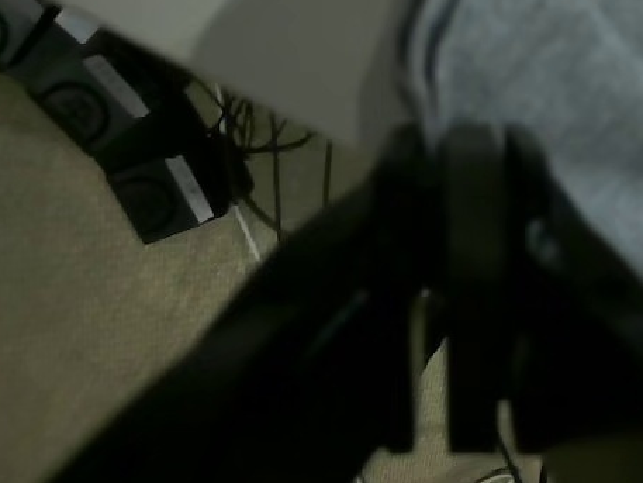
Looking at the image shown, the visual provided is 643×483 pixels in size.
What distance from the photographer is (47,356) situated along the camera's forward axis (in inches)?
38.06

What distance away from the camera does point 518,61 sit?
0.459 feet

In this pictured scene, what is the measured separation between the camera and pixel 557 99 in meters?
0.142

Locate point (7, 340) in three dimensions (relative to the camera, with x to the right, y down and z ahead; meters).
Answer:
(-0.349, 0.109, 0.954)

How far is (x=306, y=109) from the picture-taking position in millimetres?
158

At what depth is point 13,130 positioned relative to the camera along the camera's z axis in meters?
0.865

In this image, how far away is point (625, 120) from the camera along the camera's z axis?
14.5 cm

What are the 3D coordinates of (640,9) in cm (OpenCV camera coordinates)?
(6.4, -4.7, 14.3)

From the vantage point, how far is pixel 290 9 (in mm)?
151

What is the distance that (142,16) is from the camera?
151 millimetres

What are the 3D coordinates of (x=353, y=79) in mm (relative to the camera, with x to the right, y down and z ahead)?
(7, -33, 156)

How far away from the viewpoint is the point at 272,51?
0.505 feet

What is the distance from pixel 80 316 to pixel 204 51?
84.4cm
